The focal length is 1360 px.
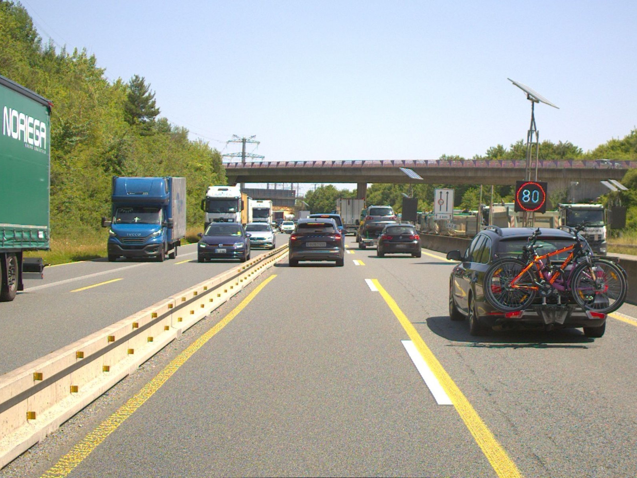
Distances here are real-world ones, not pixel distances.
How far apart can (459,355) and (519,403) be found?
3893 millimetres

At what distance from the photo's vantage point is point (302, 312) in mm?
21997

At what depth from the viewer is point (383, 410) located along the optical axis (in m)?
10.9

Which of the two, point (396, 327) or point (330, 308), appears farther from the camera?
point (330, 308)

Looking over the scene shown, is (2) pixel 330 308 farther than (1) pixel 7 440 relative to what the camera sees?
Yes

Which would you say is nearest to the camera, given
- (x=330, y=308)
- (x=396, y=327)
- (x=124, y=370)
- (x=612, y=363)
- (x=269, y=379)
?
(x=124, y=370)

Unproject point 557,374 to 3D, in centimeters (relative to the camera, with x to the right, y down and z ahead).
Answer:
(241, 136, 1377)

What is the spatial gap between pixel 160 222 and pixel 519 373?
37839mm

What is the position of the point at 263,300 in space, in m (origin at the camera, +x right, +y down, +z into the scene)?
(-1.04, 1.14, 25.72)

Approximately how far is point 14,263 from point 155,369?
11.3 meters

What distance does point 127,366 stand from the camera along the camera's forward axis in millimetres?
12790

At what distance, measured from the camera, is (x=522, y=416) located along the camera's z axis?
10.7 m

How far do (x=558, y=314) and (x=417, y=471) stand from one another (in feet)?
26.1

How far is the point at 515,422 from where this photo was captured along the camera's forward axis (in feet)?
34.2

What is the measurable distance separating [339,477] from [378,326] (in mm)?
11236

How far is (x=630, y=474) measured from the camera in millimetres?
8410

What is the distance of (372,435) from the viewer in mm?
9740

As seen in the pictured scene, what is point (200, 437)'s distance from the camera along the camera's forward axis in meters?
9.66

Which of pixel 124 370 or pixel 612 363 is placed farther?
pixel 612 363

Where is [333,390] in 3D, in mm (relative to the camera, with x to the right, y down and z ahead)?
(129, 1345, 12232)

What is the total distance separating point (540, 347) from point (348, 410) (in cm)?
606

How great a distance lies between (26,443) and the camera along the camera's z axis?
8.59 m

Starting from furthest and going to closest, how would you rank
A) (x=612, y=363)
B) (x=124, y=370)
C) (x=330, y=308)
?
(x=330, y=308) → (x=612, y=363) → (x=124, y=370)
